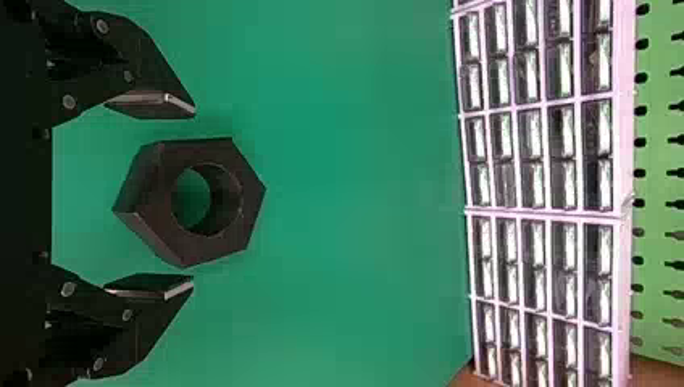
- required jaw opening for the black hexagonal nut: 3.6 inches
